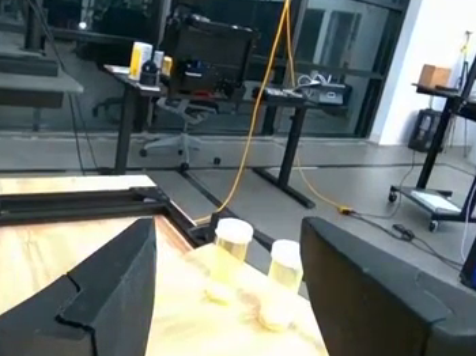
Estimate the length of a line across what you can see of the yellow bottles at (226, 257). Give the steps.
True size ≈ 7.0 cm
Edge pixels: (213, 301), (238, 219)
Size in the image = √((238 - 213)² + (301 - 219)²) = 86 px
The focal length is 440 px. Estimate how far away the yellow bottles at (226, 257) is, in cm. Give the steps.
Distance from the camera = focal length · true size / size in the image = 440 · 7.0 / 86 = 35.8 cm
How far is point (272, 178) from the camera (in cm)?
383.9
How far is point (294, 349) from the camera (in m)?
0.307
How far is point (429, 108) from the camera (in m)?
5.688
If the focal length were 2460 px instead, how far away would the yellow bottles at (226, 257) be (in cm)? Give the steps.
Distance from the camera = focal length · true size / size in the image = 2460 · 7.0 / 86 = 200.2 cm
